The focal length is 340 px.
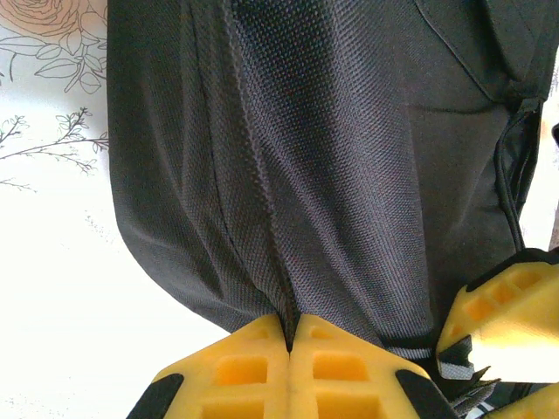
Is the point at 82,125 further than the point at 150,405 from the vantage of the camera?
Yes

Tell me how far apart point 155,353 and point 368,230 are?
0.169 metres

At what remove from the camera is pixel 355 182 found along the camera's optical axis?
101 millimetres

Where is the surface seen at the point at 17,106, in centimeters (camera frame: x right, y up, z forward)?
(-11.9, 4.6, 15.1)

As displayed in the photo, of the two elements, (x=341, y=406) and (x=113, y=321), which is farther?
(x=113, y=321)

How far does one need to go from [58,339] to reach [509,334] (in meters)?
0.217

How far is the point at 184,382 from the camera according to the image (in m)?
0.062

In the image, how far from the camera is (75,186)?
170 mm

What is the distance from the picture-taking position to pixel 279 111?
0.086 m

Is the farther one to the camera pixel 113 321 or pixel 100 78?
pixel 113 321

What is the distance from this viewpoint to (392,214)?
113mm

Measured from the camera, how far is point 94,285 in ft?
0.602

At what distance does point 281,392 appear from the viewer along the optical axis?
0.197ft

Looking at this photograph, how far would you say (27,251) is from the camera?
0.163 m

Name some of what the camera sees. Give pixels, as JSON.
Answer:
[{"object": "black fabric", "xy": [288, 262]}]

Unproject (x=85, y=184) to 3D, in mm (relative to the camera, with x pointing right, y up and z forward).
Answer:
(-101, 13, 172)

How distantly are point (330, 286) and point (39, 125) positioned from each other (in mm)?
152
